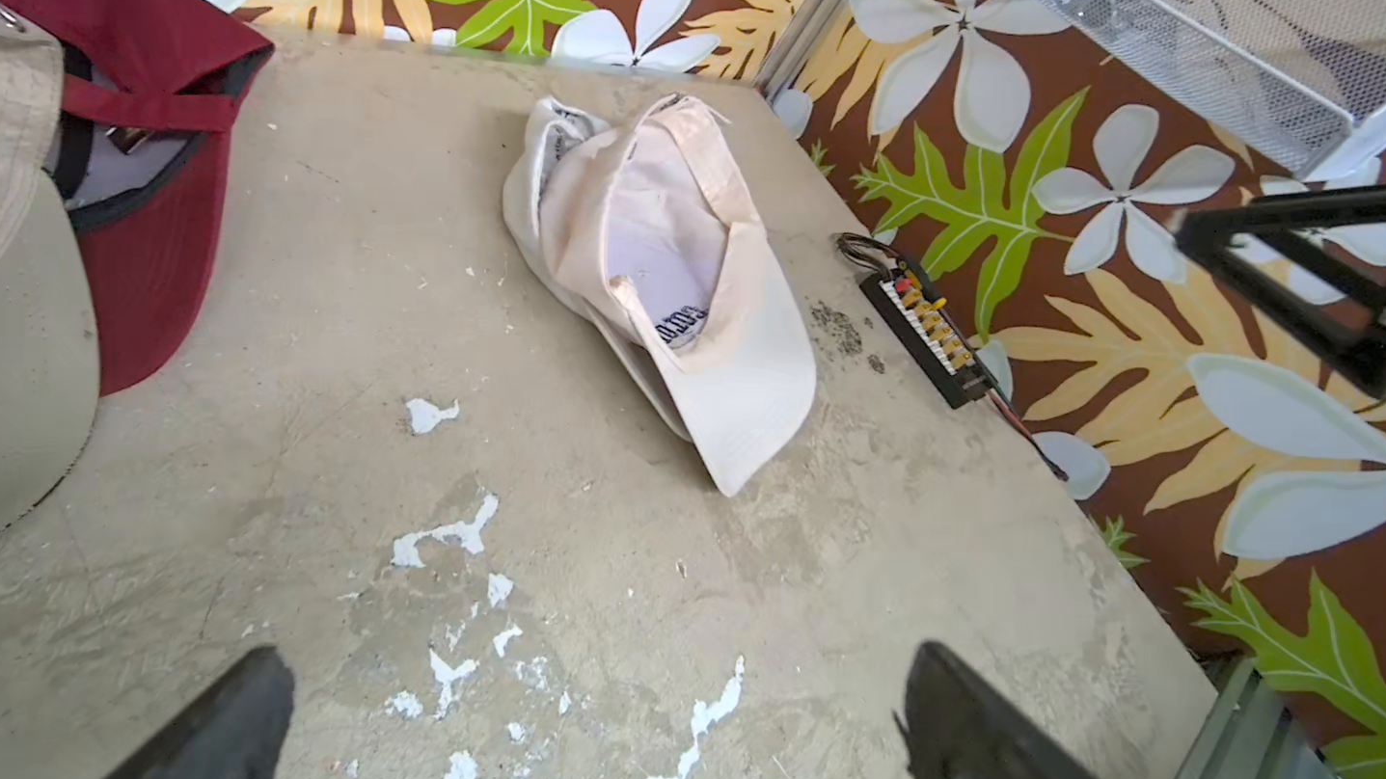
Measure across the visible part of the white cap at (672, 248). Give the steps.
Physical size ≈ 28.9 cm
Edges: (545, 100), (809, 409)
Size in the image = sqrt((809 - 545)^2 + (409 - 100)^2) = 406 px
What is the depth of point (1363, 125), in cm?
37.7
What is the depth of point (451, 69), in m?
0.572
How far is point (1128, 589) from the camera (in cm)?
55.0
